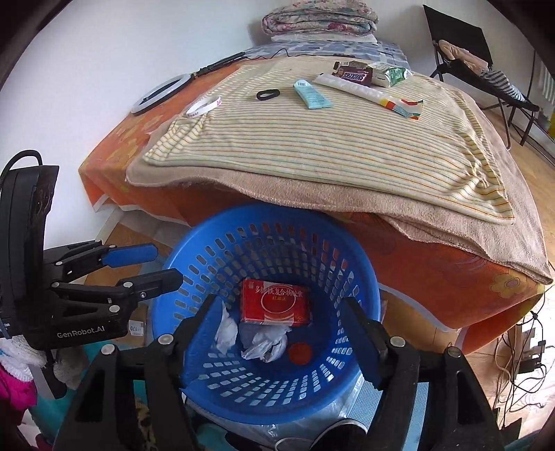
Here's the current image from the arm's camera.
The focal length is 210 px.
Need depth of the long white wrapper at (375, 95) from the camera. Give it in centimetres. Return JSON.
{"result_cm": 24.7}

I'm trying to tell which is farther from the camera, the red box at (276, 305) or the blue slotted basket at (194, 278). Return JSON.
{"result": "red box"}

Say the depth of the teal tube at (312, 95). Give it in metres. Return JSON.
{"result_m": 0.264}

